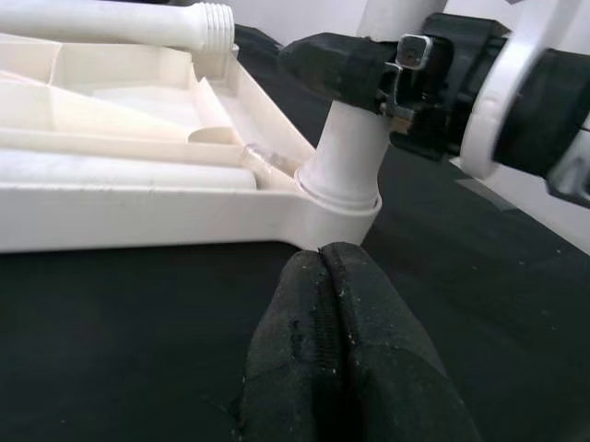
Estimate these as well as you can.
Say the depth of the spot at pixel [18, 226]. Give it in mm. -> 180 millimetres.
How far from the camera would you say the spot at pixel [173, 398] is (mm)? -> 150 millimetres.
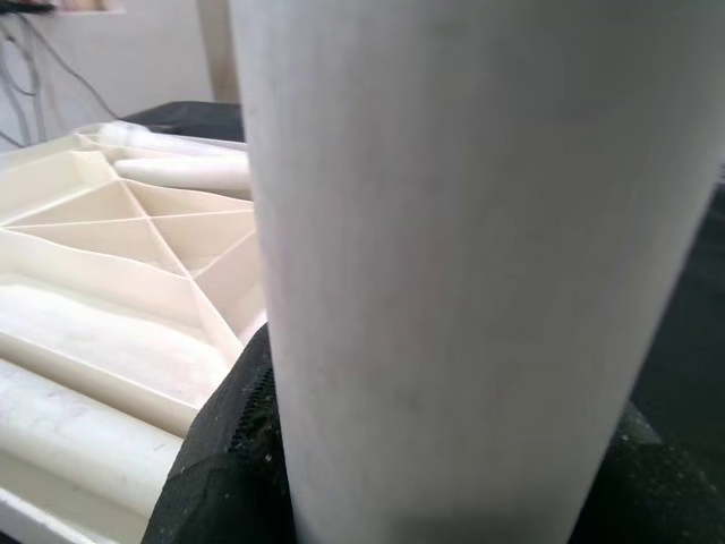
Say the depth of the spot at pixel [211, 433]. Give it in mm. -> 61 millimetres.
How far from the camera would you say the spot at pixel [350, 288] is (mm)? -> 50 millimetres.
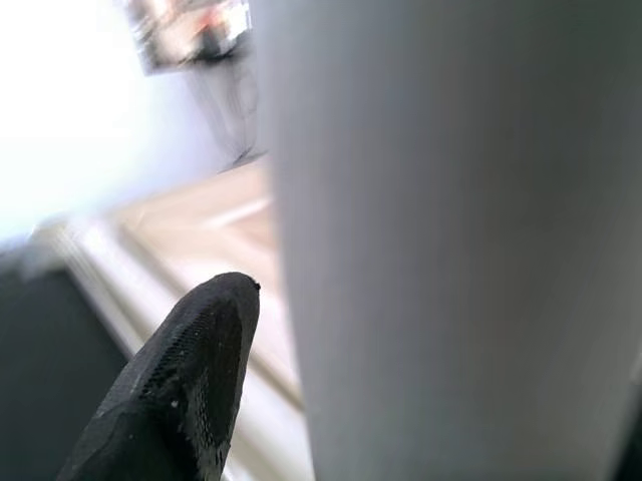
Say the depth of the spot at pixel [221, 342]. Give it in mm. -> 75 millimetres.
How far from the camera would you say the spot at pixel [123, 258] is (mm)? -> 371 millimetres.
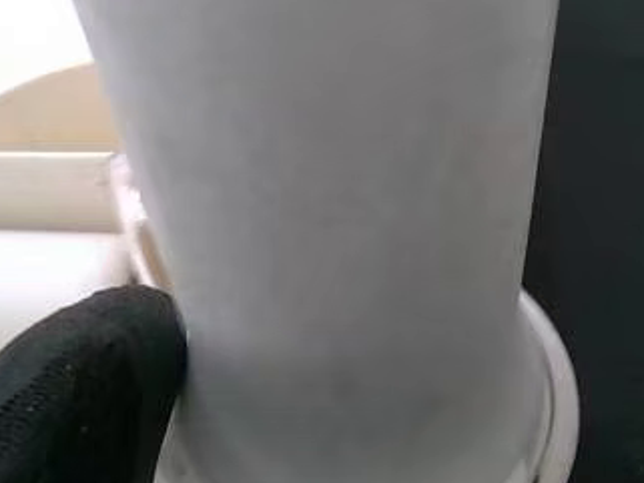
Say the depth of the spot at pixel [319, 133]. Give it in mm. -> 61 millimetres.
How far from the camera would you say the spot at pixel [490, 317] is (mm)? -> 82 millimetres.
